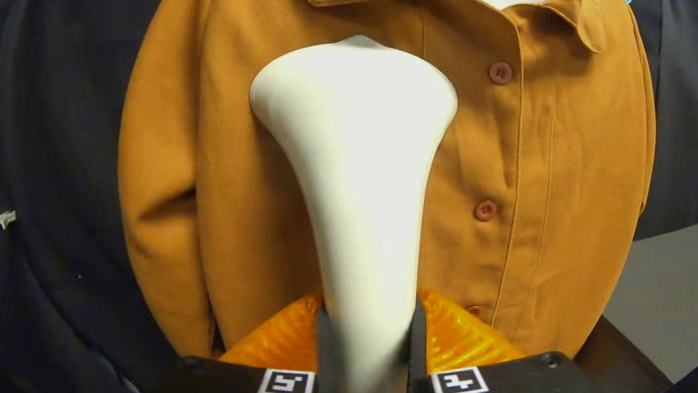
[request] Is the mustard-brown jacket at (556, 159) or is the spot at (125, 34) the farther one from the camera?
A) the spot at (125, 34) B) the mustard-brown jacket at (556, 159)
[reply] A
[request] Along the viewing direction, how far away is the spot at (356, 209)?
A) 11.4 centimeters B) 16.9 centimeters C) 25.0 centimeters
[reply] A
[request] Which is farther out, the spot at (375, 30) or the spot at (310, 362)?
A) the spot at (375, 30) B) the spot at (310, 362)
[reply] A
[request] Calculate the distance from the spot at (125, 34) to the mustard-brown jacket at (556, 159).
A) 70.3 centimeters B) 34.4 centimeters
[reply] A
